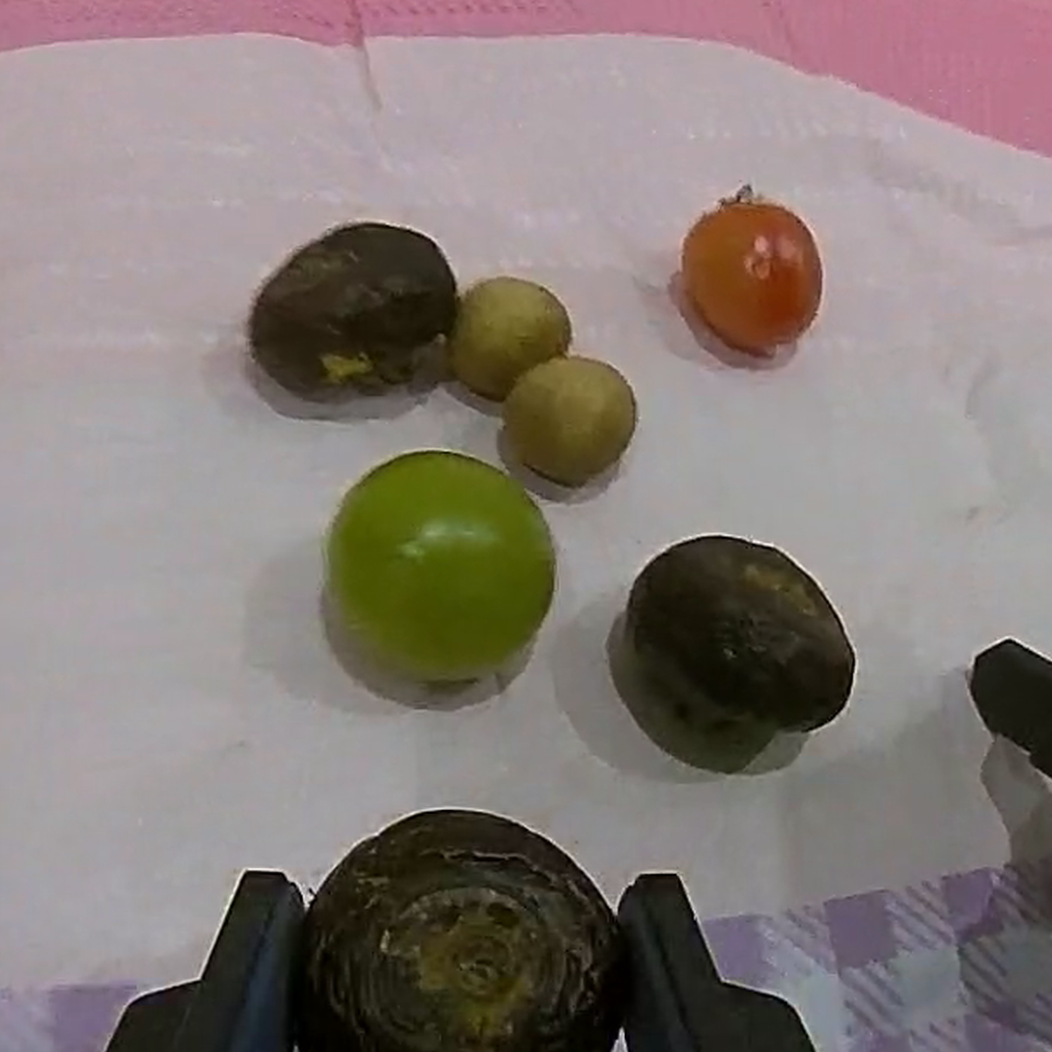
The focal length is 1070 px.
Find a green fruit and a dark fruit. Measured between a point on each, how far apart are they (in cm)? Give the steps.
Green fruit: at (440, 568), depth ≈ 16.0 cm
Dark fruit: at (459, 999), depth ≈ 10.5 cm
Gap in the image plane ≈ 4.7 cm
Depth gap = 16.0 - 10.5 = 5.5 cm
Straight-line distance = sqrt(gap in the image plane^2 + depth gap^2) = sqrt(4.7^2 + 5.5^2) = 7.2 cm
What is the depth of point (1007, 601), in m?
0.214
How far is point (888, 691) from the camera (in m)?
0.199
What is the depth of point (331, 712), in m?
0.179
